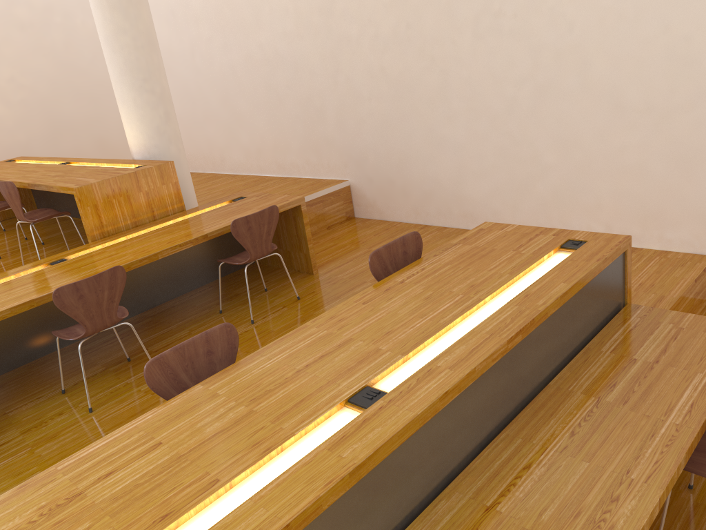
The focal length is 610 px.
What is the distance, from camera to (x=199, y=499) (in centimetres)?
152

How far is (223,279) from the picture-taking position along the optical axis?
4867mm

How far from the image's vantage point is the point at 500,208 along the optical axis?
191 inches

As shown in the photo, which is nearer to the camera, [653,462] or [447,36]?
[653,462]

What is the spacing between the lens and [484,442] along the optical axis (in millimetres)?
2043

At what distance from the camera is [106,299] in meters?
3.21

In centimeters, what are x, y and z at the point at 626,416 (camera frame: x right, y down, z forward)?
(92, 51, 206)

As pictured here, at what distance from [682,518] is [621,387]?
644 mm

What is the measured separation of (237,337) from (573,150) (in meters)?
2.97

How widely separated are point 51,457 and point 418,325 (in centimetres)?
191

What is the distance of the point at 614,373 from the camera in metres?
2.31

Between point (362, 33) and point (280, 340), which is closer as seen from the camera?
point (280, 340)

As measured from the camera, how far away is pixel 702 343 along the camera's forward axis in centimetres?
241

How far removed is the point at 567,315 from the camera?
7.85 ft

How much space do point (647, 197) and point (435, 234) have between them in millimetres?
1662

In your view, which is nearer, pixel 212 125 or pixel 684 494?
pixel 684 494

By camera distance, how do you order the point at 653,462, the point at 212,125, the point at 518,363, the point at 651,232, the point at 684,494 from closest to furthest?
1. the point at 653,462
2. the point at 518,363
3. the point at 684,494
4. the point at 651,232
5. the point at 212,125

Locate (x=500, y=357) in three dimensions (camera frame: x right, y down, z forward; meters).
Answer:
(0.49, 0.31, 2.02)

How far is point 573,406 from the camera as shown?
216cm

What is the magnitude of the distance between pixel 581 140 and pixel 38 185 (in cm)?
391

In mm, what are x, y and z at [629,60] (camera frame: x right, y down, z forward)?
(1727, -1279, 3825)

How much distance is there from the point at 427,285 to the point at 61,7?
266 inches

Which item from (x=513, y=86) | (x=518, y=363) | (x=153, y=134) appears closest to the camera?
(x=518, y=363)
